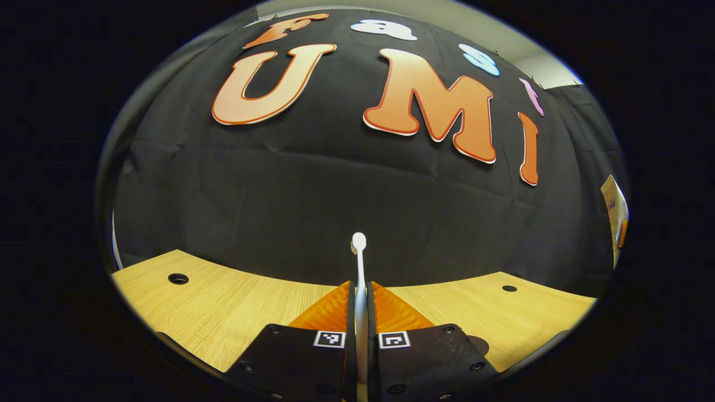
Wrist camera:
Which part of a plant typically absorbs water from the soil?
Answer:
The roots
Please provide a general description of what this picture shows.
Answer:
A fisheye view shows a gripper with a slender white object between its fingers, in front of a wooden table and a dark fabric backdrop decorated with large letters.
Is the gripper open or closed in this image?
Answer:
The gripper is closed around a slender white object.
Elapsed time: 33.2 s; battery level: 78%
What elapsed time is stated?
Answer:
The stated elapsed time is 33.2 s.
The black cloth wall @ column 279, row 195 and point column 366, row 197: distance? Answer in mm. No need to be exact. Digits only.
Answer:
173
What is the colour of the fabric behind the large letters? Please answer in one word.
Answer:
Black
